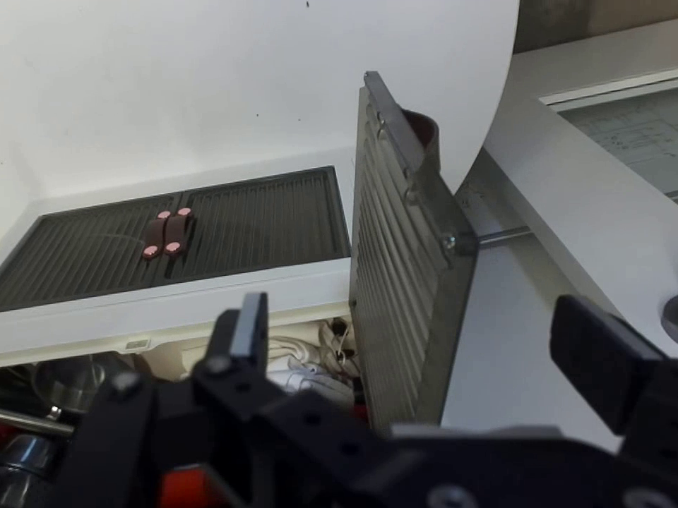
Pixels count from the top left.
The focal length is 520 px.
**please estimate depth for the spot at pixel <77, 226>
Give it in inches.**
25.0 inches

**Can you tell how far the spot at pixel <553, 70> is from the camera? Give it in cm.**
126.8 centimetres

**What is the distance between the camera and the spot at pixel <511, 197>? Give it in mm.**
832 millimetres

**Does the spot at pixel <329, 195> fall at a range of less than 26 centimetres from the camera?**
no

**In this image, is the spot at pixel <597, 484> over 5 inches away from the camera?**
no

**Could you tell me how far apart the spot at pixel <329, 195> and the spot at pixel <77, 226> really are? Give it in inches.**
12.7 inches

